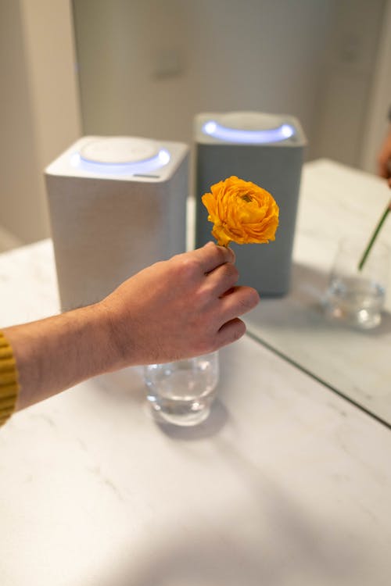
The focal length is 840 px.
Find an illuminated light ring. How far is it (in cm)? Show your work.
Location: (122, 166)
Endpoints: (72, 166), (169, 161)
Size in pixels = sqrt((169 - 72)^2 + (166 - 161)^2) = 97 px
Real size: about 10.5 cm
Distance from the camera = focal length * real size / size in pixels = 840 * 10.5 / 97 = 90.9 cm
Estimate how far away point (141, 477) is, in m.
0.810
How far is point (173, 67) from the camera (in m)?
1.241
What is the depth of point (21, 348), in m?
0.696
